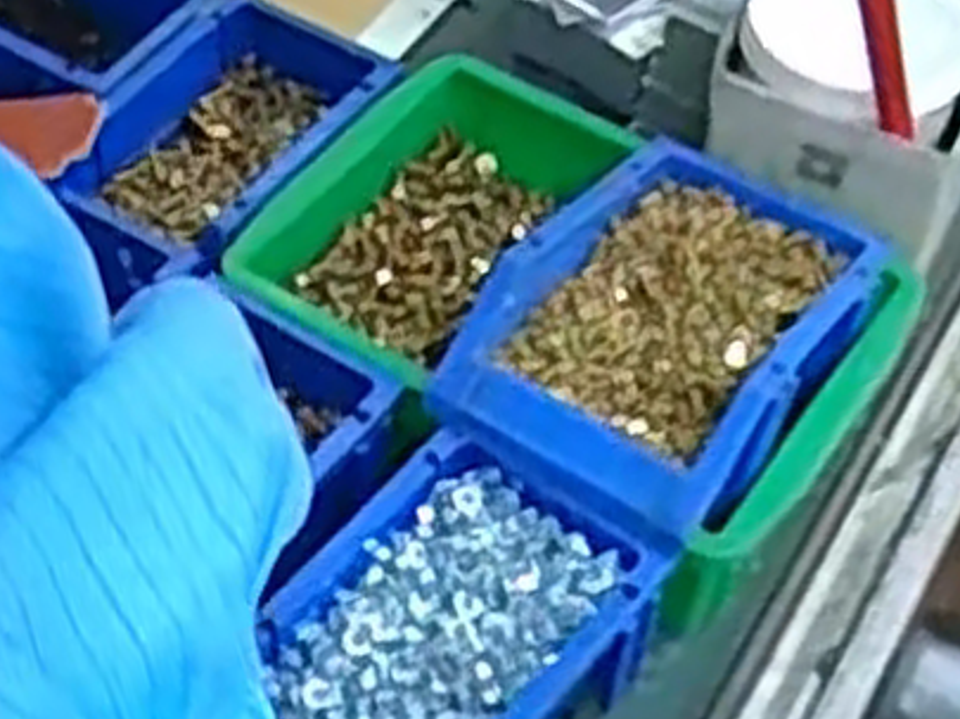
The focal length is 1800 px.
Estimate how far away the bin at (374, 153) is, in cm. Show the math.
Opposite edges: (534, 85), (308, 332)
Real size ≈ 14.9 cm
Apparent size = √((534 - 308)² + (332 - 85)²) = 335 px
Depth = focal length · real size / apparent size = 1800 · 14.9 / 335 = 80.1 cm
